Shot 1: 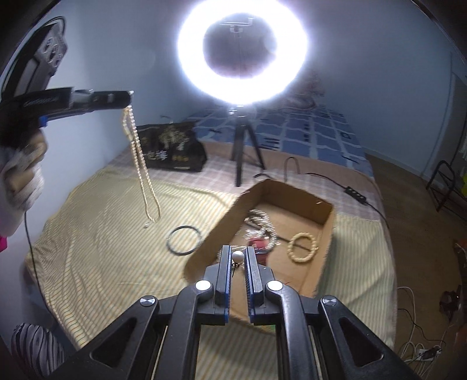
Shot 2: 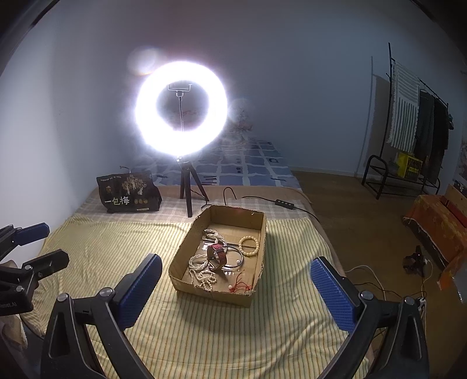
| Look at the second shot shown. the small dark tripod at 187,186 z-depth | 57.9 centimetres |
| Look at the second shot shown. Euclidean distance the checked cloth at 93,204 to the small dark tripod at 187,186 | 48.4 centimetres |
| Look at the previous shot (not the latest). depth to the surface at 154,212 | 40.4 centimetres |
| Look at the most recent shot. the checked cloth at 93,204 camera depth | 62.1 centimetres |
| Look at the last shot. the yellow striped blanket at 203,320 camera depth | 28.8 centimetres |
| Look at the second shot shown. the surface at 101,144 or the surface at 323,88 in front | the surface at 101,144 |
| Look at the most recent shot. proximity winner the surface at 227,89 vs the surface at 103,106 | the surface at 103,106 |
